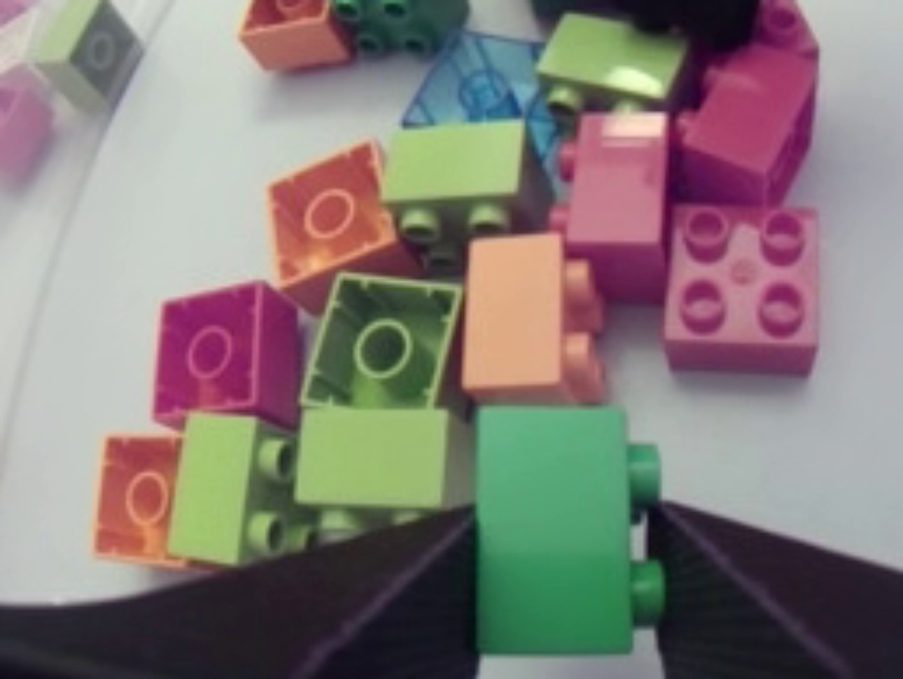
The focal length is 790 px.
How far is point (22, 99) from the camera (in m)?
0.20
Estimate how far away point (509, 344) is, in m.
0.15
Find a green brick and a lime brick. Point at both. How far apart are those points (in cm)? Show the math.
Green brick: pixel (554, 526), depth ≈ 9.9 cm
Lime brick: pixel (372, 467), depth ≈ 14.6 cm
Offset across the image ≈ 3.6 cm
Depth offset = 14.6 - 9.9 = 4.7 cm
Straight-line distance = √(offset across the image² + depth offset²) = √(3.6² + 4.7²) = 5.9 cm
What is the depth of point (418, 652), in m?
0.07
